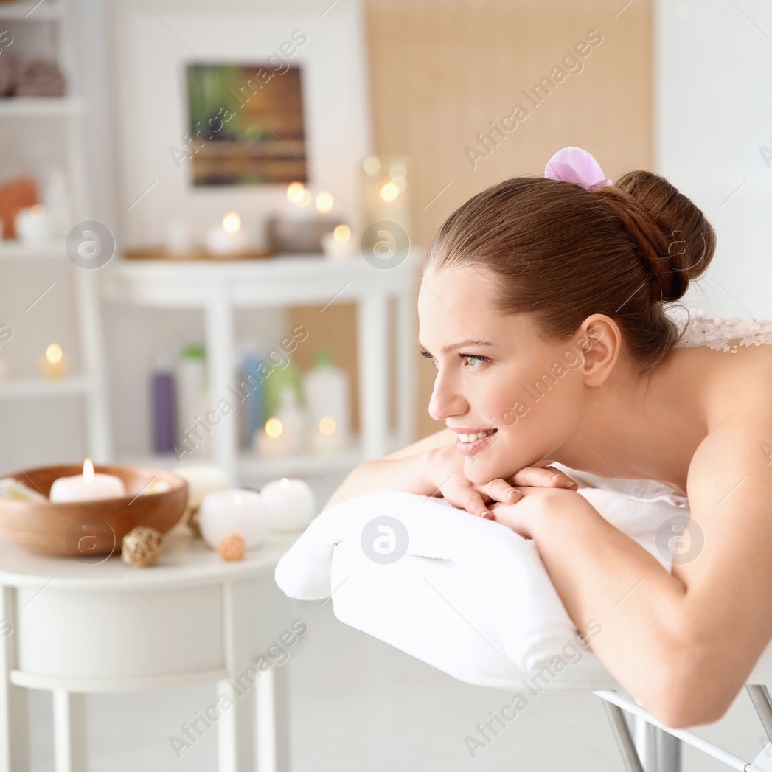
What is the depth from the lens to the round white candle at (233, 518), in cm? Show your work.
Edge pixels: (199, 518), (268, 518)
True span across the line of sight ≈ 9.0 cm
Span in the image = 268 - 199 = 69 px
Focal length ≈ 1120 px
Distance = focal length * true span / span in the image = 1120 * 9.0 / 69 = 146.1 cm
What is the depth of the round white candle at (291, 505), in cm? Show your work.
Edge pixels: (263, 501), (316, 502)
True span across the line of sight ≈ 7.3 cm
Span in the image = sqrt((316 - 263)^2 + (502 - 501)^2) = 53 px
Distance = focal length * true span / span in the image = 1120 * 7.3 / 53 = 154.3 cm
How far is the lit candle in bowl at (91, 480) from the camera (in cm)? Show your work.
Edge pixels: (49, 493), (124, 485)
True span across the line of sight ≈ 9.6 cm
Span in the image = sqrt((124 - 49)^2 + (493 - 485)^2) = 75 px
Distance = focal length * true span / span in the image = 1120 * 9.6 / 75 = 143.4 cm
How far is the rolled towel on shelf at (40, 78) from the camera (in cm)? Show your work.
Edge pixels: (15, 78), (65, 78)
True span across the line of sight ≈ 11.4 cm
Span in the image = 65 - 15 = 50 px
Distance = focal length * true span / span in the image = 1120 * 11.4 / 50 = 255.4 cm
